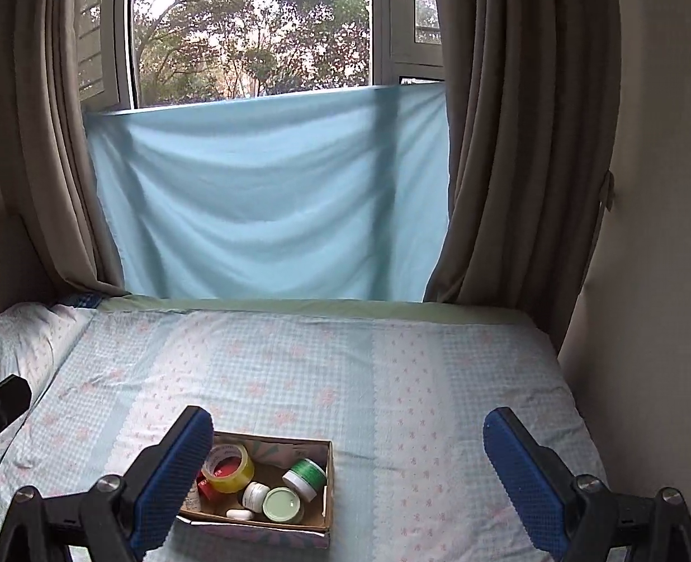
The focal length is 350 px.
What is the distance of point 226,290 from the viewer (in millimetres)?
1297

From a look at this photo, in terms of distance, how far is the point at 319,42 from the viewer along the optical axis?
0.864 m

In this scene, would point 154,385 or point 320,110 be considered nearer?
point 154,385

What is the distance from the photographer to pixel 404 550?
44.8cm

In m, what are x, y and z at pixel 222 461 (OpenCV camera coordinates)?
(-0.238, 0.342, 0.564)

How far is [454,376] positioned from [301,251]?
26.73 inches

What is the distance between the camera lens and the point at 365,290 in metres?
1.271

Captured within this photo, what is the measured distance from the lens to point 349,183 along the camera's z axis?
106.2 centimetres

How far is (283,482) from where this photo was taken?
56.0 cm

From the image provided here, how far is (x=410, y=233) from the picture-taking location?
1138 mm

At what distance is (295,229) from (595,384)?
3.562 feet

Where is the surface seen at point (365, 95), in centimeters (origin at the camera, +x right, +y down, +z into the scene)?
(6.0, -55.3, 91.7)

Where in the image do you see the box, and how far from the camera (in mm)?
[283, 532], 417 mm

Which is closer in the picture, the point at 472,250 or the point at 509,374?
the point at 509,374

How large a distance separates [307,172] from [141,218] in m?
0.687

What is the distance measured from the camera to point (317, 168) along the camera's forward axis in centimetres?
104.1

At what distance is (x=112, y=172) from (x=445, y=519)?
1490 millimetres
